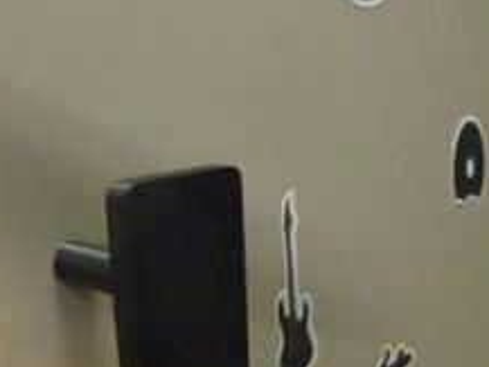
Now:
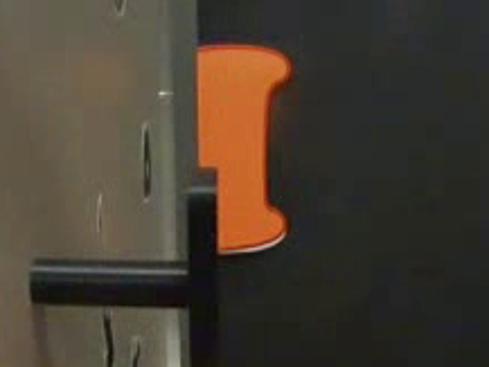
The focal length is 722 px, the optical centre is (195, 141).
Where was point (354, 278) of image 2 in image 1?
out of view
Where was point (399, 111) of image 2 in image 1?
out of view
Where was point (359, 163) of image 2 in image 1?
out of view
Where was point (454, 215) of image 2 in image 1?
out of view
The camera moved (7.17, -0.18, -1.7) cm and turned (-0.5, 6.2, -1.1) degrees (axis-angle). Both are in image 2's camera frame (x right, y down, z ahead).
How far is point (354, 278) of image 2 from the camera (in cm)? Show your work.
Same point in image 1: out of view, so can't triangulate
Depth ≈ 41.3 cm
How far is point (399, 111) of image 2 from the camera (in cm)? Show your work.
Same point in image 1: out of view, so can't triangulate
Depth ≈ 41.1 cm
